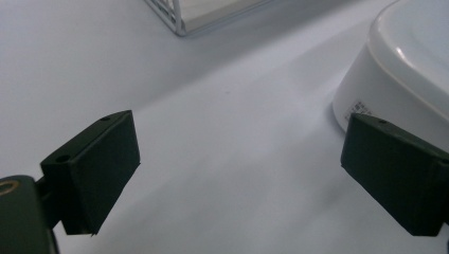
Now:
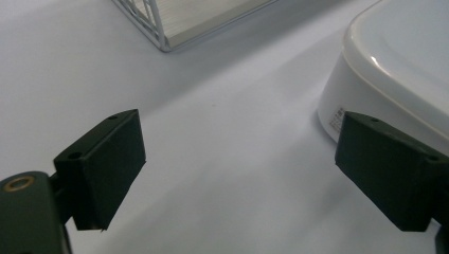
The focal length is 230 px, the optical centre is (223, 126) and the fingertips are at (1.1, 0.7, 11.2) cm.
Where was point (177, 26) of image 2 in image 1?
[195, 10]
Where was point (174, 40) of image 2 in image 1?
[190, 25]
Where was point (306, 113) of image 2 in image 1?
[320, 106]
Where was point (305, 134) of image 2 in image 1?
[317, 128]
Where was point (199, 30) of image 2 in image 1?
[217, 15]
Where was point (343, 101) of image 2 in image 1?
[362, 94]
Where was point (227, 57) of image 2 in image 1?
[243, 45]
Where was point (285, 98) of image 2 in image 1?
[300, 90]
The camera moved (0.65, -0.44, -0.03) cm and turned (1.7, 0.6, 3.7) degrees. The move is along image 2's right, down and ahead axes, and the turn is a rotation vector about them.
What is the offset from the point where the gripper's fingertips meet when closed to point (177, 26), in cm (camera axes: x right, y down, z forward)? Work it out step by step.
Same point in image 1: (195, 10)
Lens distortion: small
Without the rotation = (195, 10) rotated by (-1.7, -0.6, -3.7) degrees = (186, 20)
Disparity in x = 186 − 177 = 9 px, too small to triangulate
Depth by eye ≈ 18.4 cm
Right of the camera = (x − centre x) × depth ÷ focal length = (177 − 223) × 18.4 ÷ 230 = -3.7 cm
Down from the camera = (y − centre y) × depth ÷ focal length = (26 − 126) × 18.4 ÷ 230 = -8.0 cm
From the fingertips = (right, down, depth) − fingertips = (-3.7, -8.0, 18.4) − (1.1, 0.7, 11.2) = (-4.8, -8.7, 7.2) cm
If I closed now, would that point be between the fingertips? no
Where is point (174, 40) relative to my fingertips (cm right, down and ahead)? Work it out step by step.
Same point in image 1: (190, 25)
Lens distortion: small
Without the rotation = (190, 25) rotated by (-1.7, -0.6, -3.7) degrees = (182, 35)
Disparity in x = 182 − 174 = 8 px, too small to triangulate
Depth by eye ≈ 18.2 cm
Right of the camera = (x − centre x) × depth ÷ focal length = (174 − 223) × 18.2 ÷ 230 = -3.9 cm
Down from the camera = (y − centre y) × depth ÷ focal length = (40 − 126) × 18.2 ÷ 230 = -6.8 cm
From the fingertips = (right, down, depth) − fingertips = (-3.9, -6.8, 18.2) − (1.1, 0.7, 11.2) = (-5.0, -7.5, 7.0) cm
If I closed now, would that point be between the fingertips? no
